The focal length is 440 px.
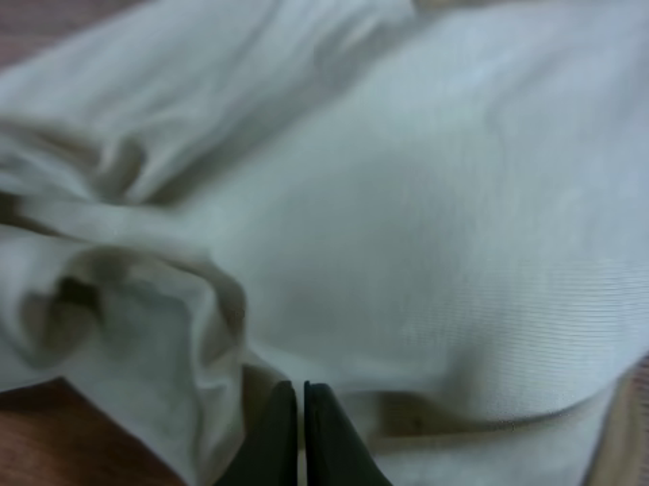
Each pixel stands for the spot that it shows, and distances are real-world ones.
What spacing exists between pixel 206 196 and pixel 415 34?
2.82 inches

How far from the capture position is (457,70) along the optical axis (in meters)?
0.111

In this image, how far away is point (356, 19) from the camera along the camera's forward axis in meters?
0.113

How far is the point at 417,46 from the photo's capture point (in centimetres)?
11.2

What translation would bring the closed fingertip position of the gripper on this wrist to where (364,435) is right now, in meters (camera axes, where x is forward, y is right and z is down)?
(0.027, 0.014, 0.019)

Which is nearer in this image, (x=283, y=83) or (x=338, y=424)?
(x=338, y=424)

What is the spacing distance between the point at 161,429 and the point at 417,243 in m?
0.094

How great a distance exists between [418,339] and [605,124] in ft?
0.223

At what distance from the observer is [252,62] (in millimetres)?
119

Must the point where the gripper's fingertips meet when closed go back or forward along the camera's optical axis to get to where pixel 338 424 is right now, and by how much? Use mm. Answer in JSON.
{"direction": "back", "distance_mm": 24}

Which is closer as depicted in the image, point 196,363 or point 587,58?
point 587,58

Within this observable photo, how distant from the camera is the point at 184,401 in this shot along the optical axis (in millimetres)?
129

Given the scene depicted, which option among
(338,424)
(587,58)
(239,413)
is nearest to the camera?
(338,424)

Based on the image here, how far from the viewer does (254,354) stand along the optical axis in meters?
0.125

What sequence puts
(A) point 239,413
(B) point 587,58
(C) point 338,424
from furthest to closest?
(A) point 239,413 > (B) point 587,58 > (C) point 338,424

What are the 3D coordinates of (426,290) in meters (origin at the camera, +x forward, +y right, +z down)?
(0.114, 0.026, 0.012)

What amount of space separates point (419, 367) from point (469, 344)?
0.046ft

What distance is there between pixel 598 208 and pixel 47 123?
15.7 cm

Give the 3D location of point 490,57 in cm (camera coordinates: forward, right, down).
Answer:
(10.9, 4.1, -4.6)

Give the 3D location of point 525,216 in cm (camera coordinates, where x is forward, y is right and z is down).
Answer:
(10.8, 4.9, -0.6)

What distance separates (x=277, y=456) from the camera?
0.201ft

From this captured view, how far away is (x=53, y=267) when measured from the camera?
11.3 cm

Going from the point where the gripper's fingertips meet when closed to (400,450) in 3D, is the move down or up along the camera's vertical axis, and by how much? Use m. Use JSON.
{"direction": "down", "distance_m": 0.022}

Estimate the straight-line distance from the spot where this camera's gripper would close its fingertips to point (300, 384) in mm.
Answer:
29

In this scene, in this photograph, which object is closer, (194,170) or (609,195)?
(609,195)

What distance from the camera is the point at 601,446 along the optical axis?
0.110 metres

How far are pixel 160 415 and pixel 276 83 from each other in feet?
0.340
